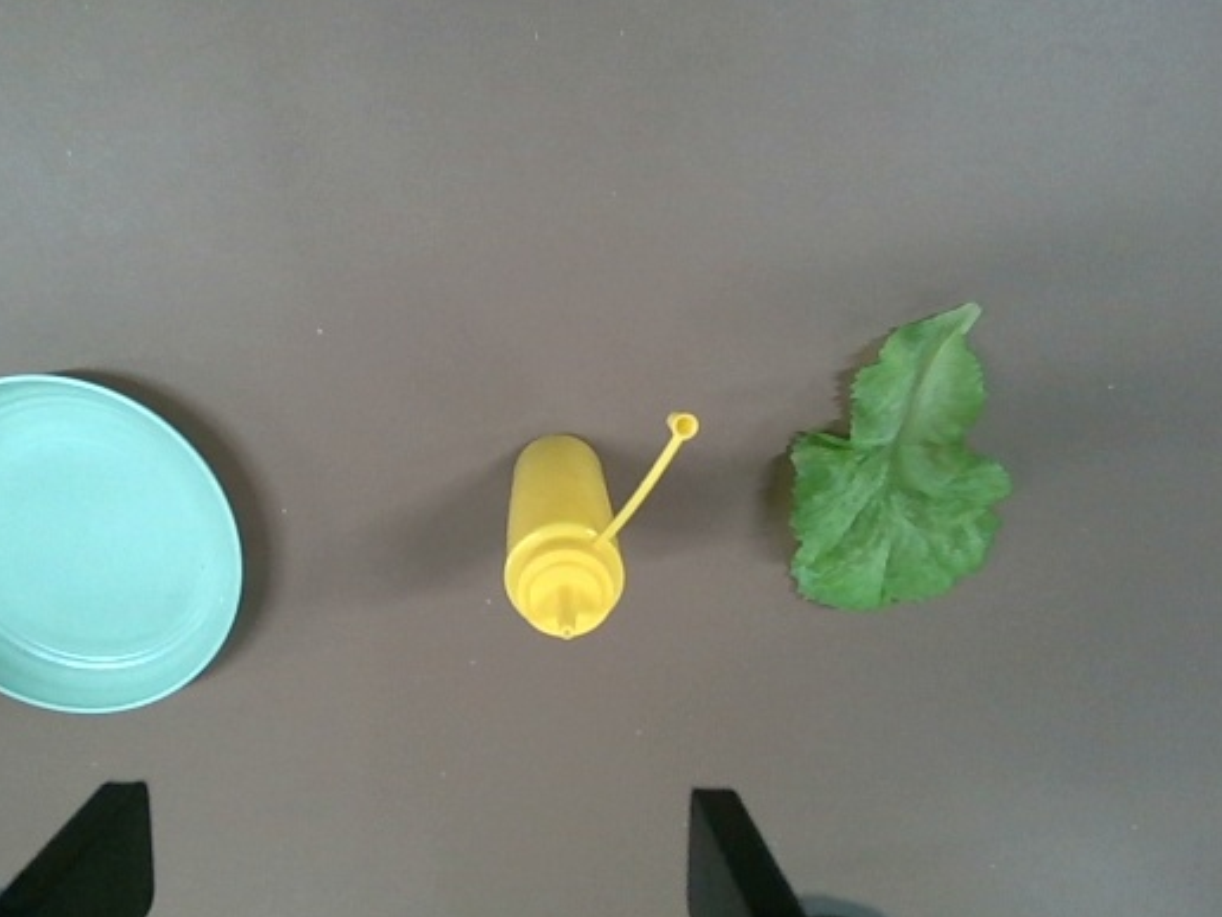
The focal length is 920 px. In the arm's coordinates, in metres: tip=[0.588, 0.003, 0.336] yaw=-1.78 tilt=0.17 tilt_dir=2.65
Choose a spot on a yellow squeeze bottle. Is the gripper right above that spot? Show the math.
Yellow squeeze bottle: pixel (564, 572)
Where the gripper would land: (492, 412)
Error right in the image ≈ 0.033 m
Error up in the image ≈ -0.032 m
Image right, in the arm's axes = (cos(yaw), sin(yaw)) = (cos(-1.78), sin(-1.78)) = (-0.208, -0.978)
Image up, in the arm's axes = (-sin(yaw), cos(yaw)) = (0.978, -0.208)
Move = error right × image right + error up × image up = 0.033 × (-0.208, -0.978) + (-0.032) × (0.978, -0.208) = (-0.038, -0.026) m
Target = tip + move = (0.588, 0.003) + (-0.038, -0.026) = (0.550, -0.023) m
Distance to move = √((-0.038)² + (-0.026)²) = 0.046 m
Lined up (within 0.02 m)? 0.046 ≥ 0.02, so no
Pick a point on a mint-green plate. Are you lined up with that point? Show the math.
Mint-green plate: pixel (60, 531)
Where the gripper would land: (492, 412)
Error right in the image ≈ -0.244 m
Error up in the image ≈ -0.068 m
Image right, in the arm's axes = (cos(yaw), sin(yaw)) = (cos(-1.78), sin(-1.78)) = (-0.208, -0.978)
Image up, in the arm's axes = (-sin(yaw), cos(yaw)) = (0.978, -0.208)
Move = error right × image right + error up × image up = -0.244 × (-0.208, -0.978) + (-0.068) × (0.978, -0.208) = (-0.016, 0.253) m
Target = tip + move = (0.588, 0.003) + (-0.016, 0.253) = (0.572, 0.256) m
Distance to move = √((-0.016)² + 0.253²) = 0.254 m
Lined up (within 0.02 m)? 0.254 ≥ 0.02, so no
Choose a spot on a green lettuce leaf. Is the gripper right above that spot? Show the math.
Green lettuce leaf: pixel (896, 520)
Where the gripper would land: (492, 412)
Error right in the image ≈ 0.216 m
Error up in the image ≈ -0.057 m
Image right, in the arm's axes = (cos(yaw), sin(yaw)) = (cos(-1.78), sin(-1.78)) = (-0.208, -0.978)
Image up, in the arm's axes = (-sin(yaw), cos(yaw)) = (0.978, -0.208)
Move = error right × image right + error up × image up = 0.216 × (-0.208, -0.978) + (-0.057) × (0.978, -0.208) = (-0.101, -0.199) m
Target = tip + move = (0.588, 0.003) + (-0.101, -0.199) = (0.487, -0.196) m
Distance to move = √((-0.101)² + (-0.199)²) = 0.223 m
Lined up (within 0.02 m)? 0.223 ≥ 0.02, so no
